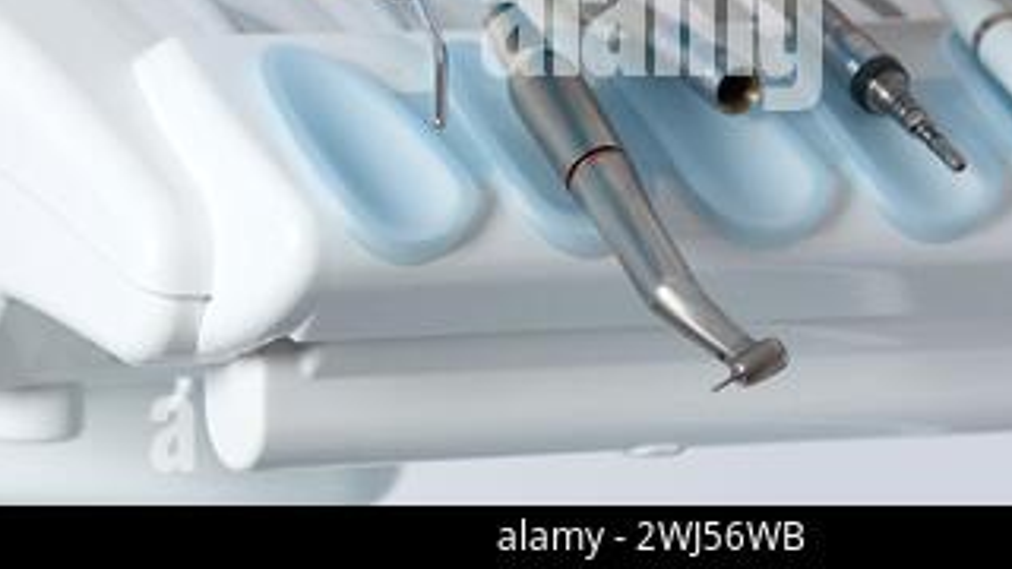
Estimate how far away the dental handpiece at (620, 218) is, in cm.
135.3
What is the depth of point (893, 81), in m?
1.45
